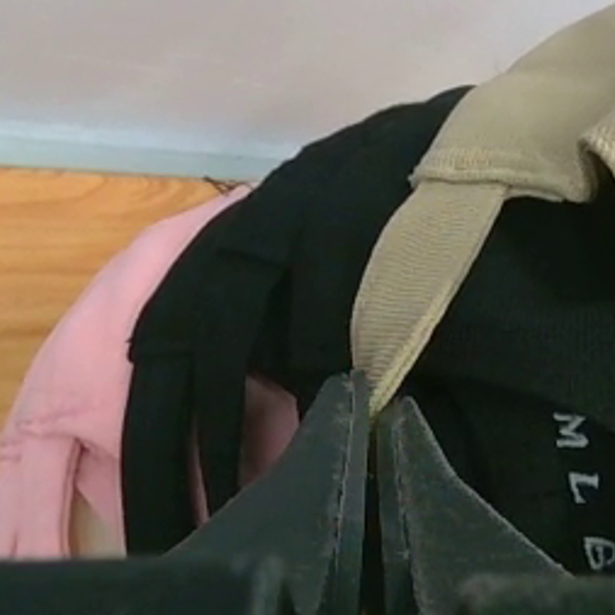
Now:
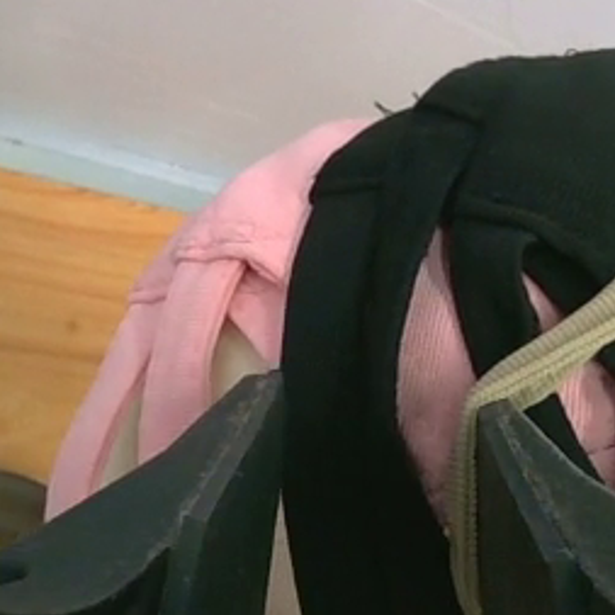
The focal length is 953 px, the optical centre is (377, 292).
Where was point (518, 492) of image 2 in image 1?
on the gripper
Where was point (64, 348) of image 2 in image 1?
out of view
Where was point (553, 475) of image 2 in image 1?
on the gripper
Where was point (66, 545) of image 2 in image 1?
on the gripper
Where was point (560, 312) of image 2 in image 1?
moved
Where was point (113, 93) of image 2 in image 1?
out of view
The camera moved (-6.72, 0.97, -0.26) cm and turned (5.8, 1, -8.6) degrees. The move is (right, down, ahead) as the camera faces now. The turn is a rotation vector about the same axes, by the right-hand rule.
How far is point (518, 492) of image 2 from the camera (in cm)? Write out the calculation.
Same point in image 1: it moves with the camera, so can't triangulate
Estimated depth ≈ 10.1 cm
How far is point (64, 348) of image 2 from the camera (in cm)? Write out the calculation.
Same point in image 1: out of view, so can't triangulate
Estimated depth ≈ 57.7 cm
